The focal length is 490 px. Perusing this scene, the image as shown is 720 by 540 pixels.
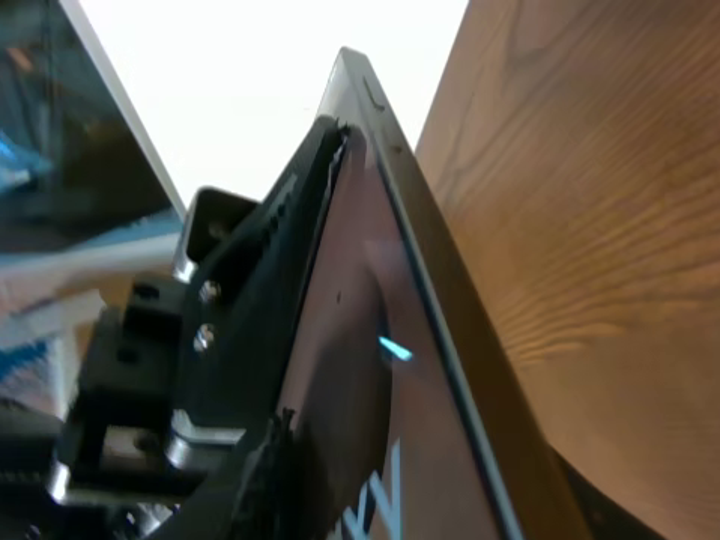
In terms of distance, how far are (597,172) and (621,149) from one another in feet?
0.097

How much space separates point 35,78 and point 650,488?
74.0 centimetres

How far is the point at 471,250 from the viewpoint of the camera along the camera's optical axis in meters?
0.603

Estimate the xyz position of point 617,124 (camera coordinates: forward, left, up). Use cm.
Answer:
(32.5, -17.5, 9.9)

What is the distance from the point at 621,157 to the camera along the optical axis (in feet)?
1.071

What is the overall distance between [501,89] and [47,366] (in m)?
0.768

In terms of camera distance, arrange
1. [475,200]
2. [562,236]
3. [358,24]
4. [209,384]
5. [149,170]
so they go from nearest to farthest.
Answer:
[209,384]
[562,236]
[358,24]
[475,200]
[149,170]

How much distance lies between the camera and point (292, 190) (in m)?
0.130

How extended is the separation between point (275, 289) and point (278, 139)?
20.79 inches

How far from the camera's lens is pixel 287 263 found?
0.427ft

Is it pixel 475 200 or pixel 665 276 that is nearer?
pixel 665 276

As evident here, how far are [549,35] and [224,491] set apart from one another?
1.337 feet

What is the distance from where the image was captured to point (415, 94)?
1.939 feet

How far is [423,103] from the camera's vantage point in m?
0.613

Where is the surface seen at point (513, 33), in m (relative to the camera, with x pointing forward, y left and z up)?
(0.417, -0.133, 0.205)

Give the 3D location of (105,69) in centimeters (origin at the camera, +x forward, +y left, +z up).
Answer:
(48.0, 24.8, 19.6)

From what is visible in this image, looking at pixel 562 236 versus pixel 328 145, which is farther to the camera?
pixel 562 236

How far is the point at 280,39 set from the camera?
47.3cm

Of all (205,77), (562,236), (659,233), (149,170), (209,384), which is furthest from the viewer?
(149,170)

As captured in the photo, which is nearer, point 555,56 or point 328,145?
point 328,145

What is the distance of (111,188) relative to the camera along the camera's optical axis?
0.789 meters

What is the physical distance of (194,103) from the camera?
53.7 centimetres

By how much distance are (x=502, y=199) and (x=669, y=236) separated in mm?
210
